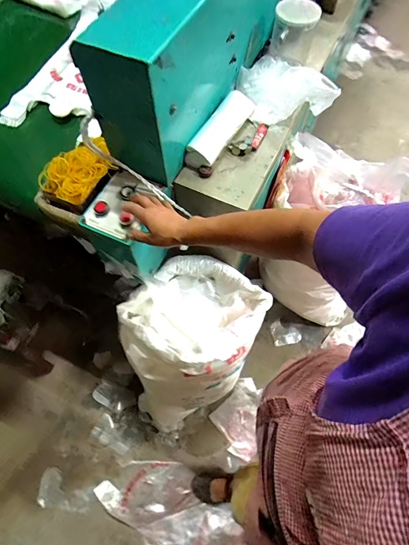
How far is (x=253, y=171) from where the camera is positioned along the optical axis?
66.4cm

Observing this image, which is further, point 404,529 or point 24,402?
point 24,402

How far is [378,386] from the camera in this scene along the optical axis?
0.219m

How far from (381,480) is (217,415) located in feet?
3.308

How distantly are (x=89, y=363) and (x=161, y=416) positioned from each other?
0.347 m

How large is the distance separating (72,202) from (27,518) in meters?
1.052

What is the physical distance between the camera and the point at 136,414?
44.65 inches

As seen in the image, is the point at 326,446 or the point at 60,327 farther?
the point at 60,327

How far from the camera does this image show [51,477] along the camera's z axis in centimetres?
104.8

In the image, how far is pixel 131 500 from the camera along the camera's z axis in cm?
101.7

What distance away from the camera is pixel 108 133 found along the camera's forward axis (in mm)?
574

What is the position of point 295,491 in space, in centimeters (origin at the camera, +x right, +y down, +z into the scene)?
(10.8, 26.2, 36.5)

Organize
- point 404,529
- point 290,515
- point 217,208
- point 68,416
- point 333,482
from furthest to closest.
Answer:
point 68,416 > point 217,208 > point 290,515 > point 333,482 > point 404,529

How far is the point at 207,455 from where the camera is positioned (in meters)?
1.086

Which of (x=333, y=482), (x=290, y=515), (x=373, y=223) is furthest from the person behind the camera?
(x=290, y=515)

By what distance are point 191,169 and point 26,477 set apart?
1.170m

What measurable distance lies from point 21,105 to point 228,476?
1291 millimetres

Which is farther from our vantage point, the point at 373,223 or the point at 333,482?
the point at 373,223

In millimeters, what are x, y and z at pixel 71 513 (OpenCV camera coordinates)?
(-437, 795, 1001)

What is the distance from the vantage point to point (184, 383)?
2.784 ft

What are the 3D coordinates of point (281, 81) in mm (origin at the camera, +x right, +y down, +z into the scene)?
(174, -431, 702)

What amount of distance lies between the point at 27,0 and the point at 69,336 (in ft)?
3.828

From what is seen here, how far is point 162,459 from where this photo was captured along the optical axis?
108.0 centimetres
